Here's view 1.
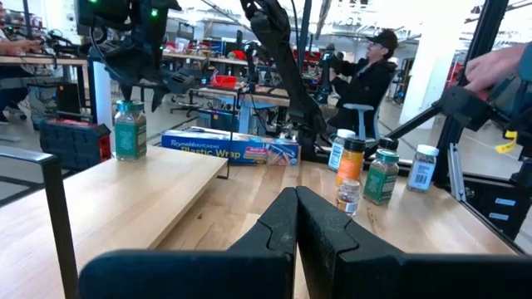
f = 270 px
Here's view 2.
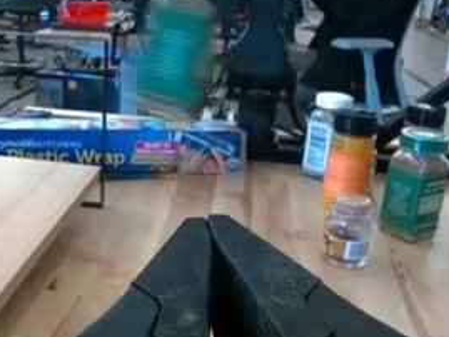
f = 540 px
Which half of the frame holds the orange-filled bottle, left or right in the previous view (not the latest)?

right

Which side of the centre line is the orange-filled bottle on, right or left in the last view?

right

